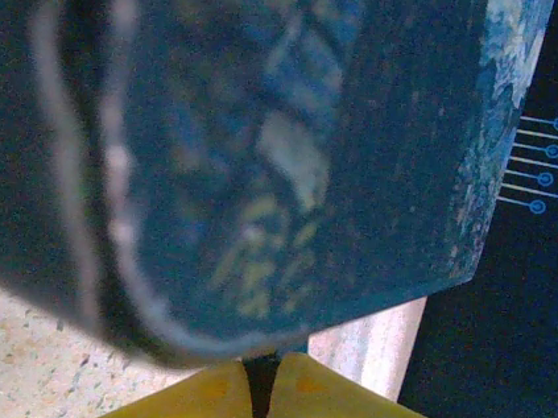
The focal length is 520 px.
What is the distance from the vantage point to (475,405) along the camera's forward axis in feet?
2.154

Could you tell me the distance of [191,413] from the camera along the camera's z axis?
7.0 centimetres

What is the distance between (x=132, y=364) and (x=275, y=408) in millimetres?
84

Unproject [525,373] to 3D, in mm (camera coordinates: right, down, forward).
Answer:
(301, 201, 642)

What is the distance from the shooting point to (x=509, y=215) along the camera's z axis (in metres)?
0.677

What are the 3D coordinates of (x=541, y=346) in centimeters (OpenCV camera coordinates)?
(31.9, 16.7, 64.0)

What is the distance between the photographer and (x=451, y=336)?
0.680 metres

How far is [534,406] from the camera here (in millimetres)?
633

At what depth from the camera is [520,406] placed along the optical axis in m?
0.638

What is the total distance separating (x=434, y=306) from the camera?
0.694m

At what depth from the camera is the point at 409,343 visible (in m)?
0.606

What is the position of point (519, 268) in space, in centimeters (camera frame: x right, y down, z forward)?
(30.3, 7.5, 66.3)

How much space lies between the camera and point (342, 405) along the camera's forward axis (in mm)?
73
